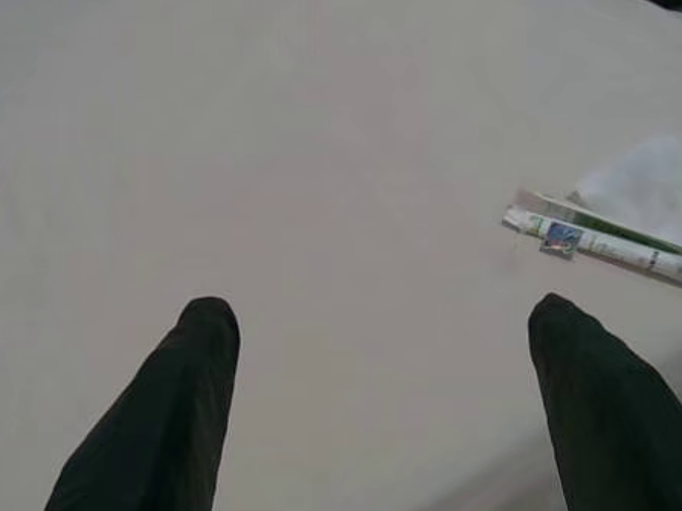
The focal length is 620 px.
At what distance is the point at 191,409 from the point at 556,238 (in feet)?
1.407

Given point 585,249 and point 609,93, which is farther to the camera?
point 609,93

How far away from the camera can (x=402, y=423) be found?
399 millimetres

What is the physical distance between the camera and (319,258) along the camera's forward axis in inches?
18.97

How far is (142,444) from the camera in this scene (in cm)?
6.9

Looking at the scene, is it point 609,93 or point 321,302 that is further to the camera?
point 609,93

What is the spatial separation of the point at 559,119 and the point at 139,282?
38.5cm

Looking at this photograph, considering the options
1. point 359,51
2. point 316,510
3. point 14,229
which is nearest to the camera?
point 316,510

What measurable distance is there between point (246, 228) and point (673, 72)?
0.422 meters

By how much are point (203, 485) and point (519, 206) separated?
1.458 feet

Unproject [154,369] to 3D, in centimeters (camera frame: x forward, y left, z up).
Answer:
(8.2, 2.4, -1.5)

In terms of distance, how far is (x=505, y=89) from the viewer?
0.580 meters

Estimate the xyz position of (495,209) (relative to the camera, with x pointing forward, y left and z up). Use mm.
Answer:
(493, -122, 37)

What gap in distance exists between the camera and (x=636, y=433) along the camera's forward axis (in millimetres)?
73

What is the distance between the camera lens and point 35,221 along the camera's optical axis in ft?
1.757

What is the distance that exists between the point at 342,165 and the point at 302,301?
140 mm

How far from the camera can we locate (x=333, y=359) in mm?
430

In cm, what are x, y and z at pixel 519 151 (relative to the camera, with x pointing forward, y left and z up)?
(52.8, -15.2, 8.9)

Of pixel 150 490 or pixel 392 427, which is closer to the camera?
pixel 150 490

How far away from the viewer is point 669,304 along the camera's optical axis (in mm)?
435

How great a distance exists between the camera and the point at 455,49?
0.625 metres

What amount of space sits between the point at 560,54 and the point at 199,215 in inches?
15.11

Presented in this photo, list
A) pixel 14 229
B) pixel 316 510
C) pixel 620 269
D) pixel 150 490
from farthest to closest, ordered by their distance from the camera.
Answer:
pixel 14 229
pixel 620 269
pixel 316 510
pixel 150 490
